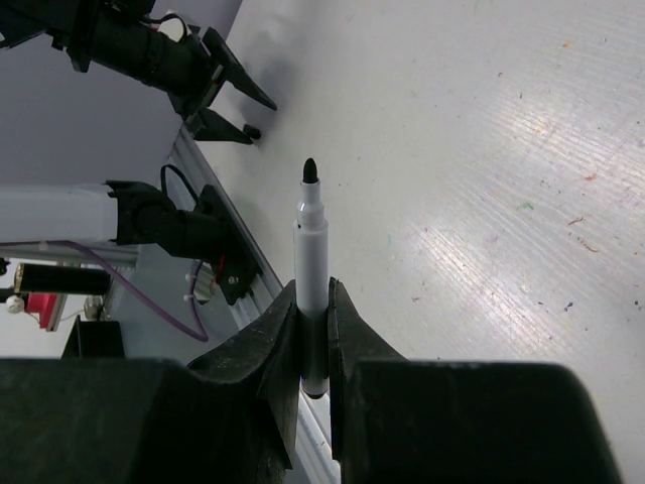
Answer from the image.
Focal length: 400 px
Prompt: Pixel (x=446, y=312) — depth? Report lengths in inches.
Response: About 11.6 inches from the camera.

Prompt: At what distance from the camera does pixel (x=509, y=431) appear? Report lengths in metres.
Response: Close to 0.031 metres.

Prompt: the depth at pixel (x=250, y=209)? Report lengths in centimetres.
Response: 51.8 centimetres, roughly.

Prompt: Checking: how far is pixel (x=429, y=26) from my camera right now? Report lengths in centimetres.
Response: Around 34.3 centimetres.

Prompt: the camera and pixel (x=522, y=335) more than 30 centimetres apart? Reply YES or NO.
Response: NO.

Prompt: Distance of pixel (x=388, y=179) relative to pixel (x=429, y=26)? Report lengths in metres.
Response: I'd say 0.138 metres.

